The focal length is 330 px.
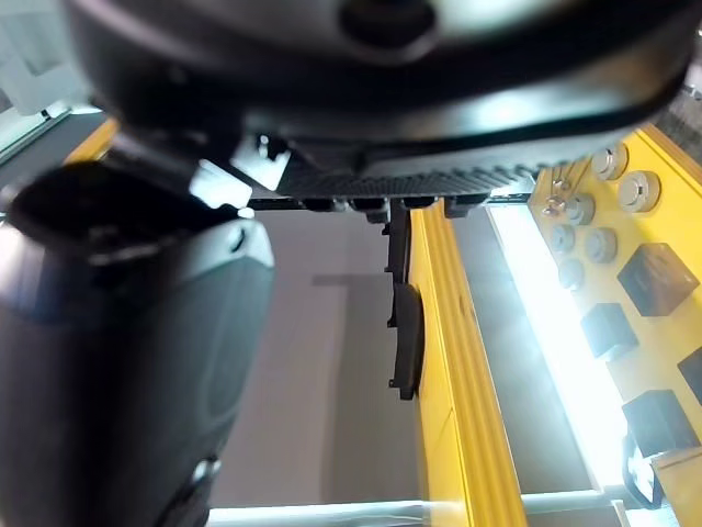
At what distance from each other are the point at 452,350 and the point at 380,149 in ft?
1.09

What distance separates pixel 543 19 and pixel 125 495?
79mm

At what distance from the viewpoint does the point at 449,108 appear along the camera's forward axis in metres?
0.05

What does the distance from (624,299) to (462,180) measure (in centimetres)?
88.5

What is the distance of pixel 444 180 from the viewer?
2.66 inches

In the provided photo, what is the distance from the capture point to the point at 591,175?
856mm

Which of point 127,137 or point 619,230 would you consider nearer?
point 127,137

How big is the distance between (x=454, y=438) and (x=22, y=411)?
1.092 feet

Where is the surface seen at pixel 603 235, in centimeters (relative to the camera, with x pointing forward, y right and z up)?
(80.8, 59.2, 8.3)

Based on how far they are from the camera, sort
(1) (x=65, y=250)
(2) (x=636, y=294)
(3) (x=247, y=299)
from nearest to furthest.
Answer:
1. (1) (x=65, y=250)
2. (3) (x=247, y=299)
3. (2) (x=636, y=294)

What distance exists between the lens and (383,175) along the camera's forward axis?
0.212 ft

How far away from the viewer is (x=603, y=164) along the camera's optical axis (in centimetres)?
80.8

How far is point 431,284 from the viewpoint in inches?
16.30

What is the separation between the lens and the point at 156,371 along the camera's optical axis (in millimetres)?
50

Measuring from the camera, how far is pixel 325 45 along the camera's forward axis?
4.4cm

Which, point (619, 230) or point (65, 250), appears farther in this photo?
point (619, 230)

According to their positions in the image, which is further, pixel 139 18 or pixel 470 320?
pixel 470 320

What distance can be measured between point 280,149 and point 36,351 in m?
0.04

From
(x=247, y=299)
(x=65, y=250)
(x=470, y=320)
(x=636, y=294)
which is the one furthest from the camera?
(x=636, y=294)

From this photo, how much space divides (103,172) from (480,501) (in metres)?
0.34

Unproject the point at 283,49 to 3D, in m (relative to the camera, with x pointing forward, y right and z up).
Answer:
(0.044, -0.010, 0.029)

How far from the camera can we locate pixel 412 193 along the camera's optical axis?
81 millimetres

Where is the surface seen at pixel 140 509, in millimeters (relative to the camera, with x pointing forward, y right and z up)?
(50, -33, -36)
